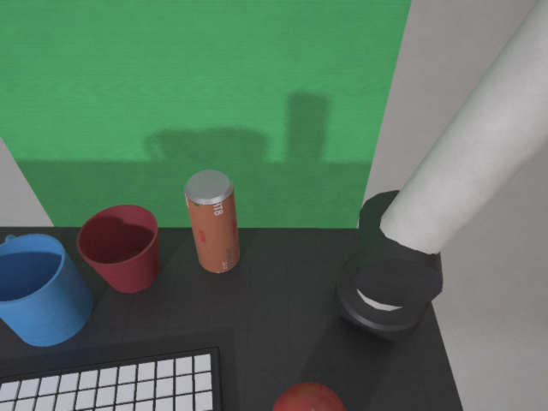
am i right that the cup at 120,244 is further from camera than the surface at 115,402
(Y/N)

Y

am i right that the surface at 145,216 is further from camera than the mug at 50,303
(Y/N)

Y

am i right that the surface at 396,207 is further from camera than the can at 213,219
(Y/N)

N

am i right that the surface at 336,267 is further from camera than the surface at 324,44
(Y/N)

N

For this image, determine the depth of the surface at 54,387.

41 centimetres

